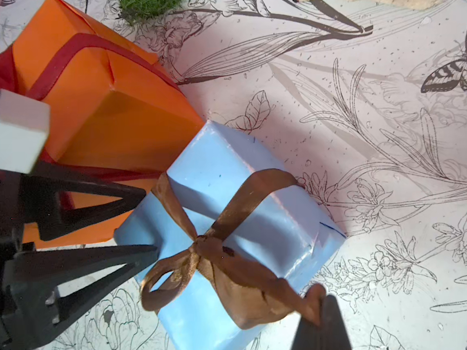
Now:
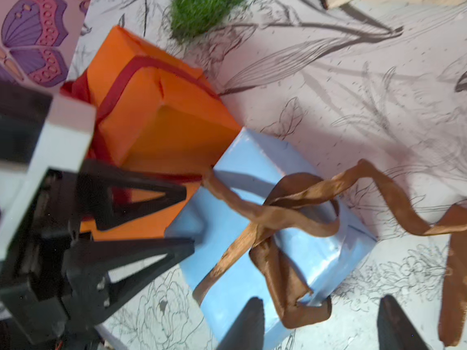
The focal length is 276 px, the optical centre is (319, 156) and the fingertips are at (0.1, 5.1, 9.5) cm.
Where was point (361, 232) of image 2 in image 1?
[331, 229]
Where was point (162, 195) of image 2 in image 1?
[119, 199]
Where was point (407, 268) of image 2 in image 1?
[375, 262]
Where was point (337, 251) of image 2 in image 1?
[310, 248]
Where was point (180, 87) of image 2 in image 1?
[133, 72]
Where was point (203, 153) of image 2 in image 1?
[160, 146]
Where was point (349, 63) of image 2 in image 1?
[319, 59]
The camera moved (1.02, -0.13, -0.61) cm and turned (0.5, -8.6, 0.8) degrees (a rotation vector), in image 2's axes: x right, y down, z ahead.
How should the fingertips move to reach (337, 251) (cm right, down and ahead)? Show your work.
Same point in image 1: (310, 248)
Lens distortion: small
Corrected for the turn = (310, 248) rotated by (-0.5, 8.6, -0.8) degrees = (353, 251)
Disparity in x = 353 - 337 = 16 px
Pixels from centre = 353 - 319 = 34 px
Depth = (focal length · move right - pixels from centre · move ahead) / disparity = (276 · 1.02 - 34 · (-0.61)) / 16 = (281.52 - (-20.74)) / 16 = 302.26 / 16 = 18.9 cm
Right of the camera ≈ 1.2 cm
Down from the camera ≈ 6.1 cm
From the fingertips = (right, down, depth) - fingertips = (1.2, 6.1, 18.9) - (0.1, 5.1, 9.5) = (1.1, 1.0, 9.4) cm
Between the fingers? no
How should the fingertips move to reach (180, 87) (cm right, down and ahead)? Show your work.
Same point in image 1: (133, 72)
Lens distortion: small
Corrected for the turn = (133, 72) rotated by (-0.5, 8.6, -0.8) degrees = (187, 84)
Disparity in x = 187 - 180 = 7 px, too small to triangulate
Depth ≈ 28.5 cm
Right of the camera ≈ -14.3 cm
Down from the camera ≈ -6.7 cm
From the fingertips = (right, down, depth) - fingertips = (-14.3, -6.7, 28.5) - (0.1, 5.1, 9.5) = (-14.4, -11.8, 19.0) cm
Between the fingers? no
